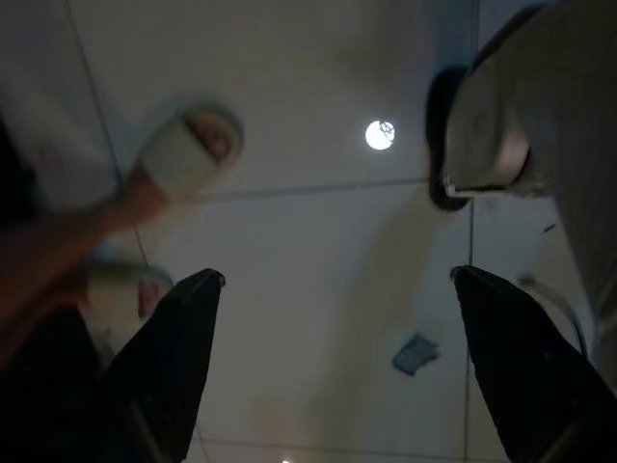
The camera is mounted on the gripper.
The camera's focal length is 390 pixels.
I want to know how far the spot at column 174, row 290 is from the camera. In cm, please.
From where the picture was taken, the spot at column 174, row 290 is about 9.2 centimetres away.

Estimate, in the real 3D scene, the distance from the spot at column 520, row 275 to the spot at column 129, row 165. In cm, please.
The spot at column 129, row 165 lies at a distance from the spot at column 520, row 275 of about 62.3 centimetres.

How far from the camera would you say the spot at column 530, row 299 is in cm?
The distance from the camera to the spot at column 530, row 299 is 8.4 centimetres.

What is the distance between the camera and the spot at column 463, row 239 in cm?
Relative to the camera, the spot at column 463, row 239 sits at a depth of 57.5 centimetres.

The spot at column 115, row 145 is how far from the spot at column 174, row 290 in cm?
The distance of the spot at column 174, row 290 from the spot at column 115, row 145 is about 61.4 centimetres.

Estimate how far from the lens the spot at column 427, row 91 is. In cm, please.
In camera coordinates, the spot at column 427, row 91 has a depth of 50.6 centimetres.

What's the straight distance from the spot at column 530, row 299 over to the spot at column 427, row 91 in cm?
A straight line from the spot at column 530, row 299 to the spot at column 427, row 91 would be 47.7 centimetres long.

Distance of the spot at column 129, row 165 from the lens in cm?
The camera is separated from the spot at column 129, row 165 by 62.5 centimetres.

